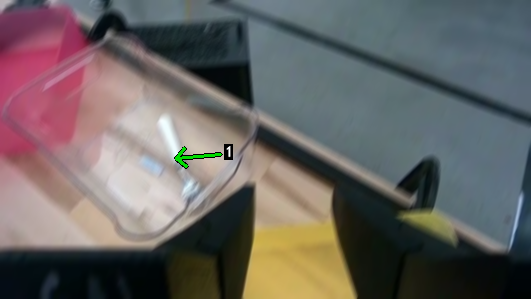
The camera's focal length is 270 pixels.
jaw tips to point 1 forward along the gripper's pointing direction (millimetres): 242
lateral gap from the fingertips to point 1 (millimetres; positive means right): -136
